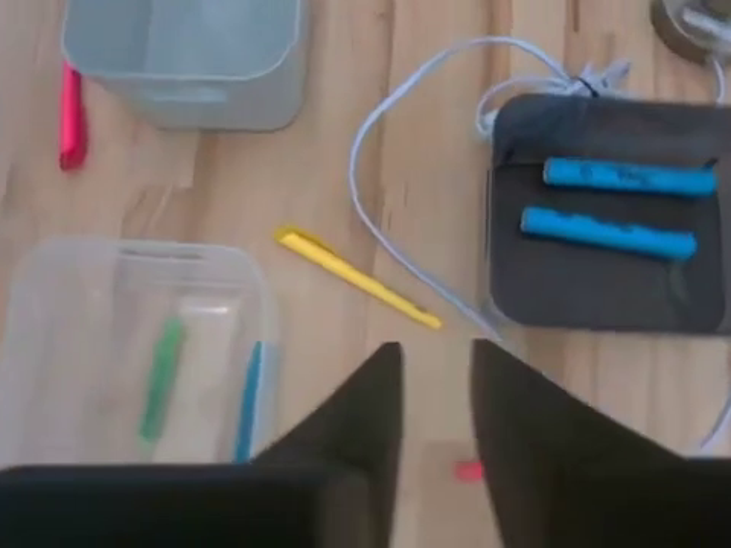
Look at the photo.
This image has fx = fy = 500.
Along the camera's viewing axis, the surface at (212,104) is 34 centimetres out.
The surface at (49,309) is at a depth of 36 centimetres.
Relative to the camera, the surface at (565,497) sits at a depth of 6 centimetres.
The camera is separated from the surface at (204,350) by 35 centimetres.
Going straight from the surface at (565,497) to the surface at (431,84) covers 36 centimetres.
